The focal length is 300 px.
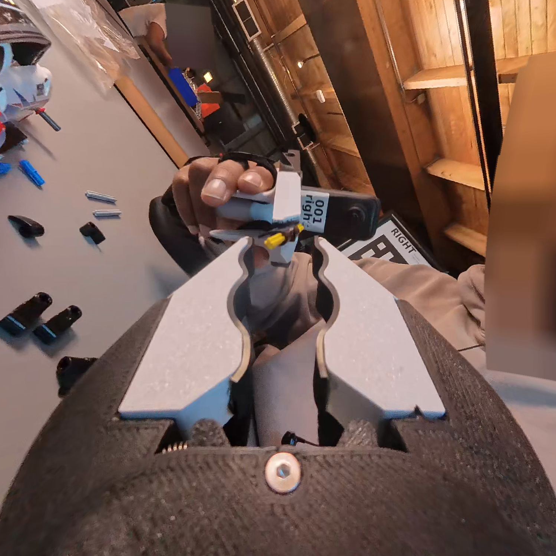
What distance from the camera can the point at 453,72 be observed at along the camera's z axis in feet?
10.246

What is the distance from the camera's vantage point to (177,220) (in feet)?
1.147

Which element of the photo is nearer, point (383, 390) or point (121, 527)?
point (121, 527)

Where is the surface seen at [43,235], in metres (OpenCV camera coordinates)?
(-0.133, -0.025, 0.172)

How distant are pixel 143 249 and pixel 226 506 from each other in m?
0.266

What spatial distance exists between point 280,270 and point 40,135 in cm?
28.4

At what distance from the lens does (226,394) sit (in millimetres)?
70

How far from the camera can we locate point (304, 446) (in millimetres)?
247

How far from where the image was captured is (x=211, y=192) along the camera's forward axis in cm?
18.3

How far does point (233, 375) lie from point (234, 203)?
190 mm

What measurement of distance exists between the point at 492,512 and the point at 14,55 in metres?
0.268

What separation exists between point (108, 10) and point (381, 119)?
12.729 feet

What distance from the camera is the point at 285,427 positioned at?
26.6 centimetres

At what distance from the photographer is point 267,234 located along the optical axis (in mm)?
174

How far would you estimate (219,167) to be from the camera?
7.68 inches

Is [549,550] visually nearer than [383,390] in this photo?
Yes

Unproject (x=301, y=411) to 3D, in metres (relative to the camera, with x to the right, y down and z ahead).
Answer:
(0.022, 0.121, 0.276)

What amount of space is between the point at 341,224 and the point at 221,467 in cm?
26.4

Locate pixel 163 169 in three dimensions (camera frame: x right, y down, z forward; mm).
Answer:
(-208, -200, 540)

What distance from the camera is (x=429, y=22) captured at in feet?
10.485
